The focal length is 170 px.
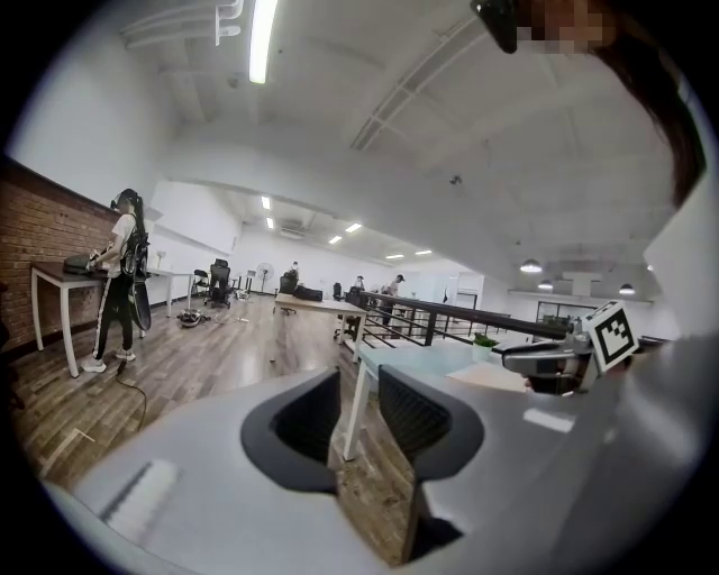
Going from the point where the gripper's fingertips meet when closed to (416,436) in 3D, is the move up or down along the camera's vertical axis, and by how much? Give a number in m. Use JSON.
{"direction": "down", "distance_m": 0.021}

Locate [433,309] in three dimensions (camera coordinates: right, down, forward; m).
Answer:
(0.643, 0.216, 1.451)

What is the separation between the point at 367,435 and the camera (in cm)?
96.4

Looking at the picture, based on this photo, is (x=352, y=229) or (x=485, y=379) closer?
(x=485, y=379)

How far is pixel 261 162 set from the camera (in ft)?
6.082

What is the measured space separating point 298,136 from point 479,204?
366.3 cm

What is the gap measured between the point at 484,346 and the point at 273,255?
5353 mm

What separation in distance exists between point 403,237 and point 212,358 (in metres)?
3.292

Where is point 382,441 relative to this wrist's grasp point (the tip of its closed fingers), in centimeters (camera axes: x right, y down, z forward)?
(13.5, 102.8, 80.6)

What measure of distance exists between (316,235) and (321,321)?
2.733 metres

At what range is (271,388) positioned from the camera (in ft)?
0.211

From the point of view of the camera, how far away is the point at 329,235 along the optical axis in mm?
5130

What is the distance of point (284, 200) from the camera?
7.139 feet

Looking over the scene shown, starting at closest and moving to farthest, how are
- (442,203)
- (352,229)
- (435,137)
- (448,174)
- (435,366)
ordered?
(435,366), (435,137), (448,174), (442,203), (352,229)

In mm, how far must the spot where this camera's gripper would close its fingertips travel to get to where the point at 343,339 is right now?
2867

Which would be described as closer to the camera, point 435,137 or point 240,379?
point 240,379

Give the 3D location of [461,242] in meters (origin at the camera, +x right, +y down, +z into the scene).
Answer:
(2.238, -0.984, 3.433)

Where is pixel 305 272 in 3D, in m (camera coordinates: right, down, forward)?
(-1.783, -0.417, 5.150)

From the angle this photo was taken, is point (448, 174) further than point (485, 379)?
Yes

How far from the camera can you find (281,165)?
1.977m

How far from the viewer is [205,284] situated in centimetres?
317.0

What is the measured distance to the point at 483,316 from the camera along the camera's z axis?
1034 millimetres

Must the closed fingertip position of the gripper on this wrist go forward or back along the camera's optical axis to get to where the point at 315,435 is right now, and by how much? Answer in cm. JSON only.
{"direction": "back", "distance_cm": 4.4}

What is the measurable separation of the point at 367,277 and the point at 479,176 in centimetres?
370.1

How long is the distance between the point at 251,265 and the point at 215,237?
55.22 inches

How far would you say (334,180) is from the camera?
2.306 metres

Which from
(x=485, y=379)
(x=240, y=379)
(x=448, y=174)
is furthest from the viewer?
(x=448, y=174)
